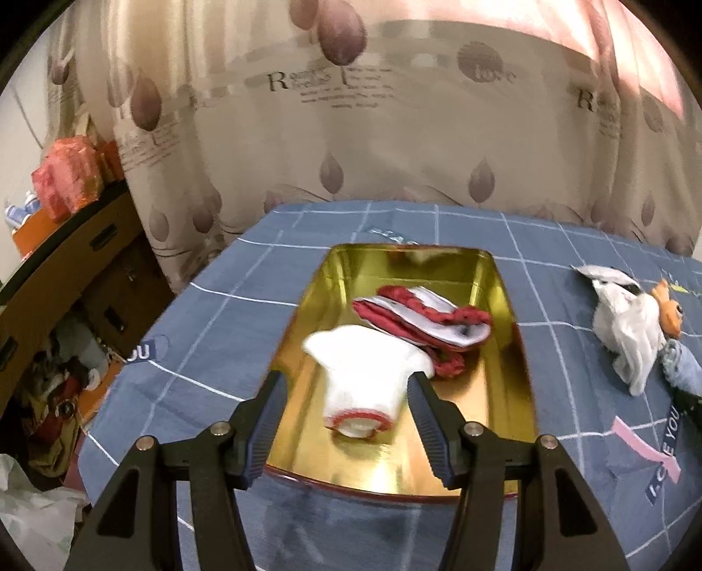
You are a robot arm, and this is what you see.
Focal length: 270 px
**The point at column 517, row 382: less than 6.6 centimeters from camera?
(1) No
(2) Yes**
1

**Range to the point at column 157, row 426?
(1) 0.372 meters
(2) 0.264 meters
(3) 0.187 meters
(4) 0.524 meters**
3

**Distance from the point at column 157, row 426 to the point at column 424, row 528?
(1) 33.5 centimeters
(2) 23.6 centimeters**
2

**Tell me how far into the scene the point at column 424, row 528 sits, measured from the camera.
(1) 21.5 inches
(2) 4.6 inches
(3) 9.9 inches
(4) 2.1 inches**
2

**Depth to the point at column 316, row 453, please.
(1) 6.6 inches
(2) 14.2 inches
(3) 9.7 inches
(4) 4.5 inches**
1

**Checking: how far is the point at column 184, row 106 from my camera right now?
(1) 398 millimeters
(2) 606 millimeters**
1

